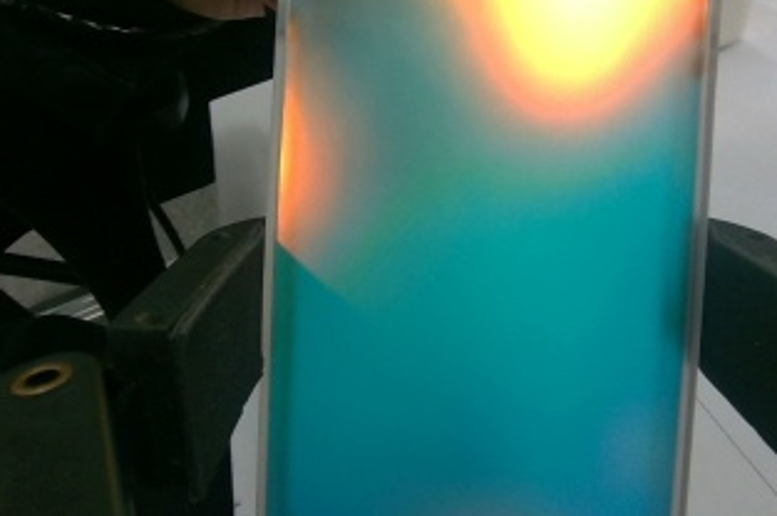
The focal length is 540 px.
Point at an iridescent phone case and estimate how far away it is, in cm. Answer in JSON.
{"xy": [495, 68], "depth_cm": 7.6}
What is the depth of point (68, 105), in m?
0.30
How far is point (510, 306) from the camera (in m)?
0.08
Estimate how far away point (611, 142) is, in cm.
7.6
